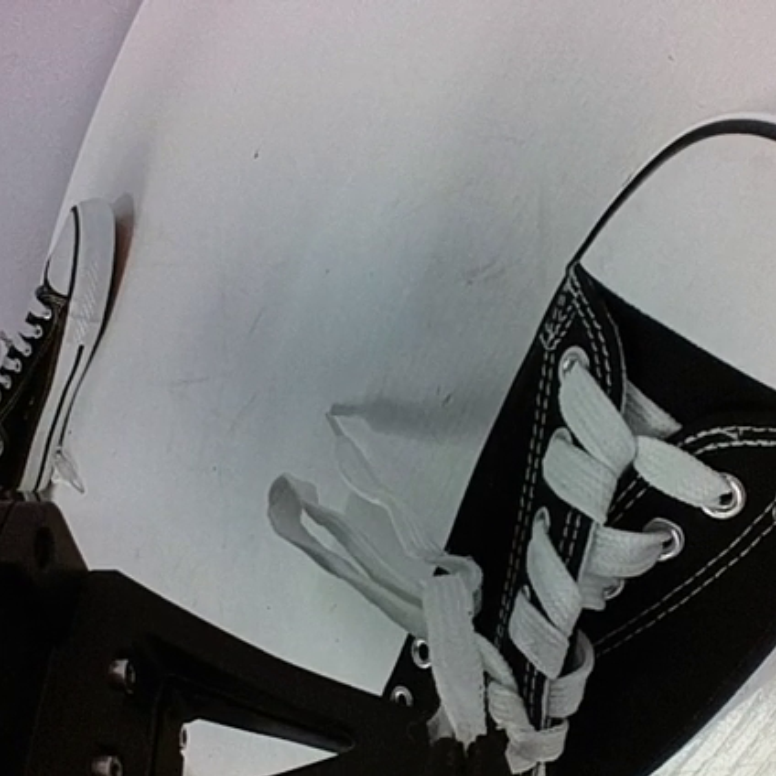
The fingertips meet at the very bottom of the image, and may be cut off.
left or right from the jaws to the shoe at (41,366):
left
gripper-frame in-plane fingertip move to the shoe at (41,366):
left 29.9 cm, down 3.0 cm
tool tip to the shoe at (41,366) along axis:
29.1 cm
